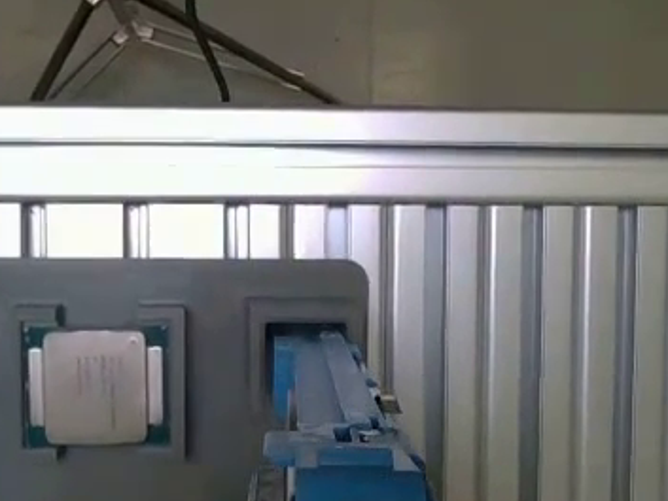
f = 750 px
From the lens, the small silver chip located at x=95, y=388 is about 0.265 meters away.
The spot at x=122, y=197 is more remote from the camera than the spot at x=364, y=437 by 0.139 meters.
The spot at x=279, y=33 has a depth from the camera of 1.109 meters.
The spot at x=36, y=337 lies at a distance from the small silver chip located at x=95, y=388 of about 0.029 meters.
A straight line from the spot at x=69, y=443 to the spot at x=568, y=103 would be 1.064 meters long.
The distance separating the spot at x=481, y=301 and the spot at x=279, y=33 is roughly 0.879 meters.
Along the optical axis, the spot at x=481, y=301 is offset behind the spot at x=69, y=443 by 0.048 meters.
